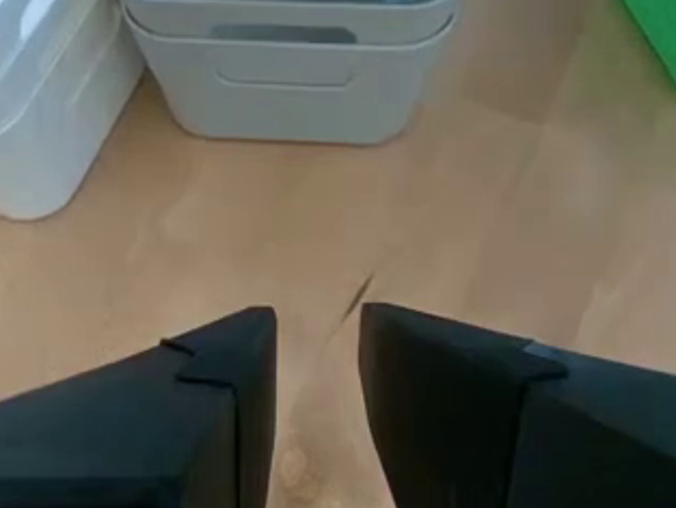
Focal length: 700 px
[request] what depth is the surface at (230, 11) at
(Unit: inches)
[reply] Maybe 10.7 inches.
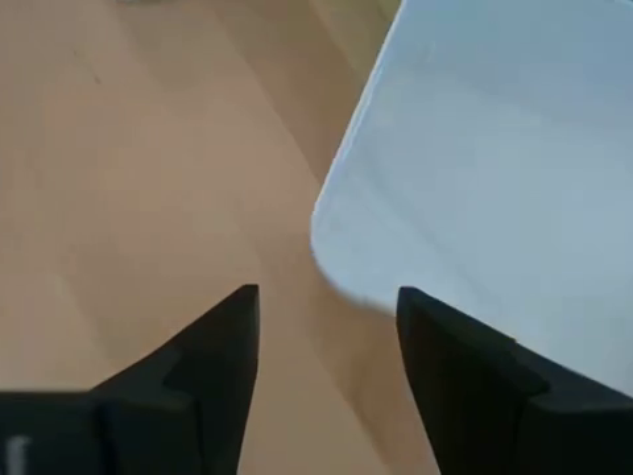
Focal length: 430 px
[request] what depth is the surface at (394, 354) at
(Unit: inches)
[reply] Maybe 9.0 inches.
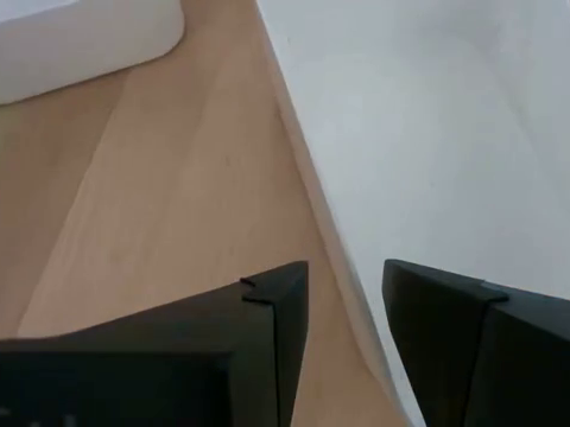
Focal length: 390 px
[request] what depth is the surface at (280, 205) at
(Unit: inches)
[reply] Maybe 8.1 inches.
